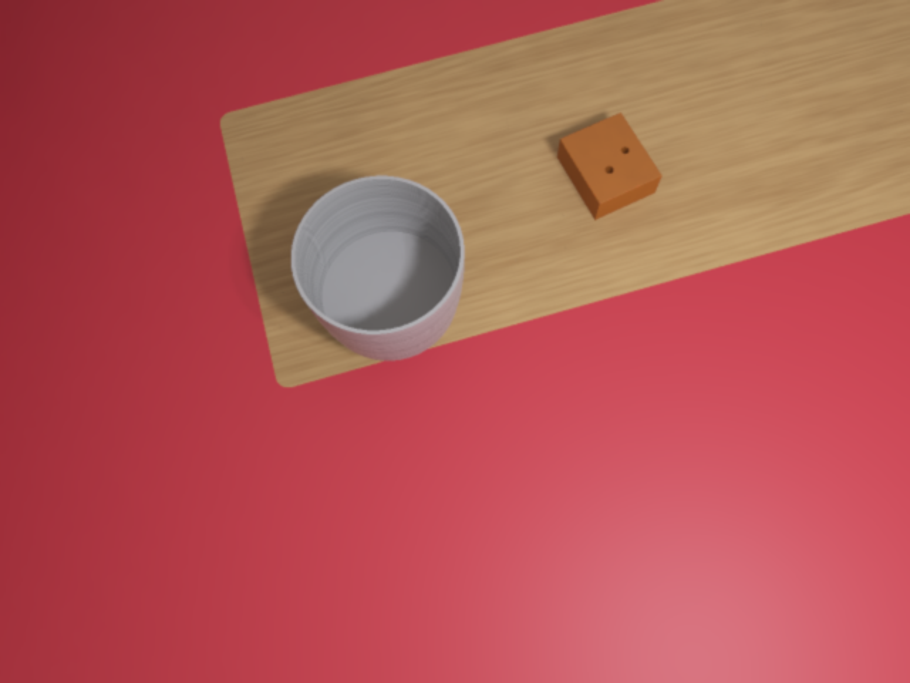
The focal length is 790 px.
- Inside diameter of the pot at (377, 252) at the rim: 11.0 cm
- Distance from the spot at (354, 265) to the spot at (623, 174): 21.3 cm
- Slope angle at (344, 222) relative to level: 85 deg
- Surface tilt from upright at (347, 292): 90 deg
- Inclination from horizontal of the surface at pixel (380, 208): 85 deg
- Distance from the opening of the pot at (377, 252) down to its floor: 6.9 cm
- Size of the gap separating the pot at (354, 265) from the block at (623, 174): 11.3 cm
